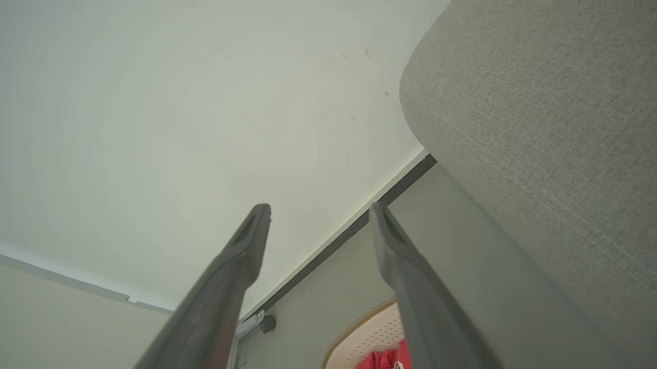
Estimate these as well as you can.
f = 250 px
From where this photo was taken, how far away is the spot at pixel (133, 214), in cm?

About 72.0cm from the camera.

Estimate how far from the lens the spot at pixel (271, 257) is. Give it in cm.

Roughly 88.0cm from the viewpoint.

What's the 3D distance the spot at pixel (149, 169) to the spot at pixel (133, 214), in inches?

7.2in or so.

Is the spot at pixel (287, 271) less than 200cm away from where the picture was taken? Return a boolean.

True

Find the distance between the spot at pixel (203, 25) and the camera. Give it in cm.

Its depth is about 46.2cm.

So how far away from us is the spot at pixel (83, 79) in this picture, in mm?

Estimated at 494mm.

